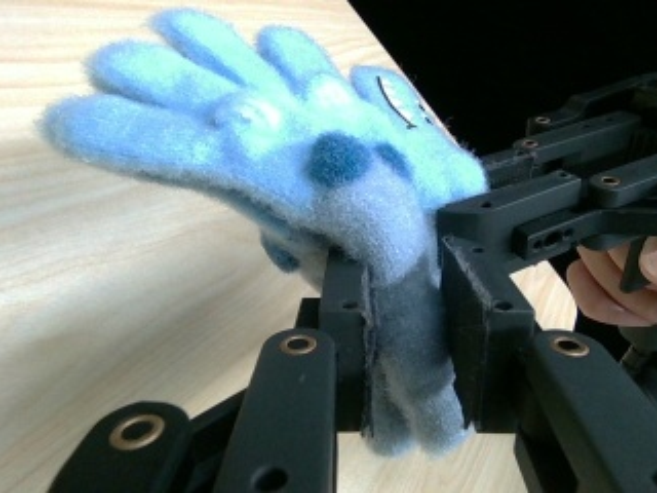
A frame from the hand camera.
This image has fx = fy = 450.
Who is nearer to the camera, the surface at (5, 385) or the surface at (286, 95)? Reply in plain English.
The surface at (286, 95) is the nearer one.

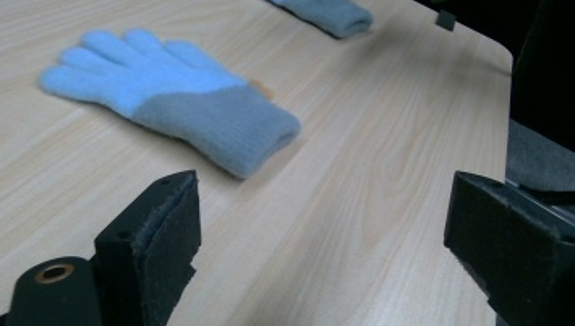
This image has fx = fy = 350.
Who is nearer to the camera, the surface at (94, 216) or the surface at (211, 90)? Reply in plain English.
The surface at (94, 216) is the nearer one.

